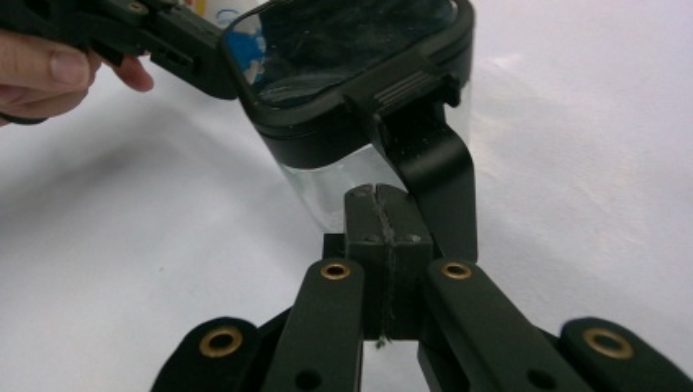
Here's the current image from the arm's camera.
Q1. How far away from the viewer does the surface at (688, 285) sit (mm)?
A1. roughly 124 mm

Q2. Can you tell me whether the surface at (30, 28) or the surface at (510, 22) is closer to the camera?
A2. the surface at (30, 28)

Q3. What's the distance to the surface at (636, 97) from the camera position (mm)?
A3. roughly 171 mm

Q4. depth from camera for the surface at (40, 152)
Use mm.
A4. roughly 291 mm

